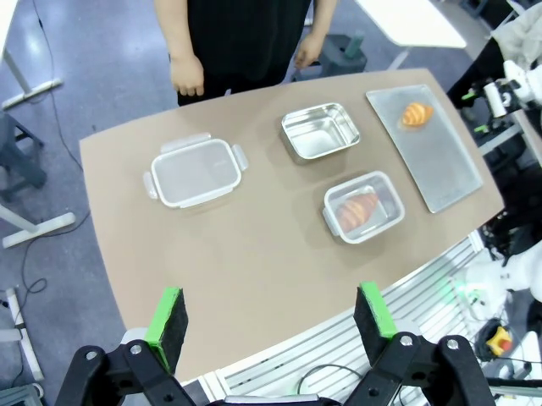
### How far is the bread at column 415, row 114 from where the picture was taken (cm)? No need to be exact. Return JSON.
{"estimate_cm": 83}

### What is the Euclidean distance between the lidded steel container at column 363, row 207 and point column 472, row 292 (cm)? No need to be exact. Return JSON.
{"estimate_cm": 56}

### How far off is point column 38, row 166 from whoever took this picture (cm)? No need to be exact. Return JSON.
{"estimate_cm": 133}

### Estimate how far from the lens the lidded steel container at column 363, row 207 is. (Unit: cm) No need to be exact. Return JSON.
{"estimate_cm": 69}

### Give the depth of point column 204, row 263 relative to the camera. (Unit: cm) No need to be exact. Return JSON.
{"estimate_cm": 62}

